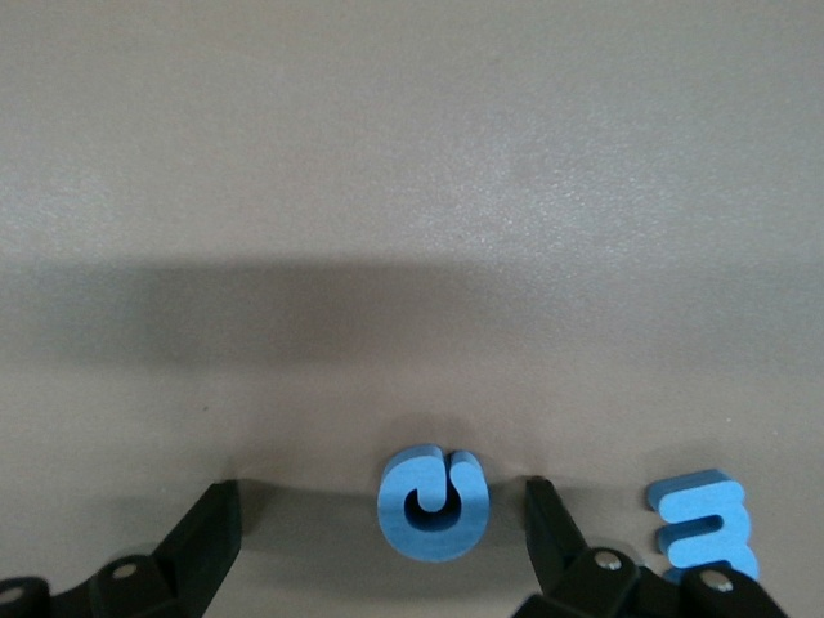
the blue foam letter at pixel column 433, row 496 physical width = 3.1 centimetres
